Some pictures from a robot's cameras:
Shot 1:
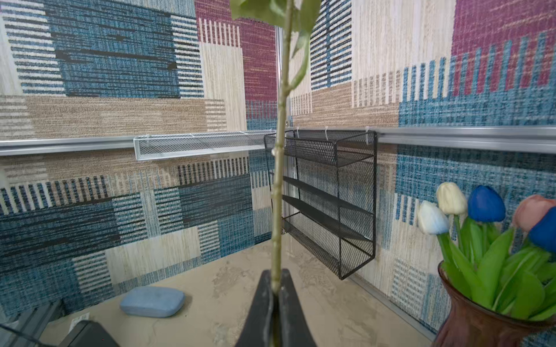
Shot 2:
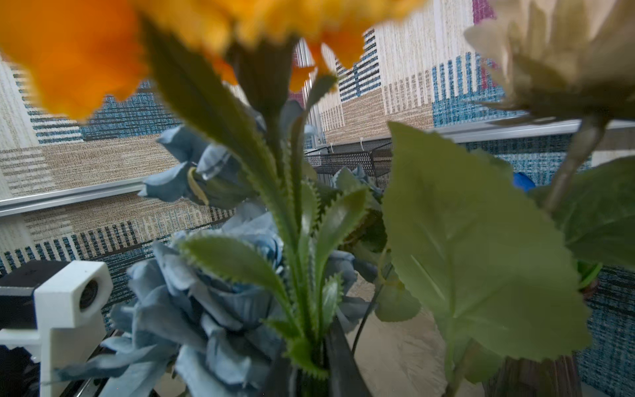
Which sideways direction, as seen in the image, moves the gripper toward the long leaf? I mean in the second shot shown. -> Right.
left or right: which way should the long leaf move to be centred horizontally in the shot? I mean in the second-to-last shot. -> Left.
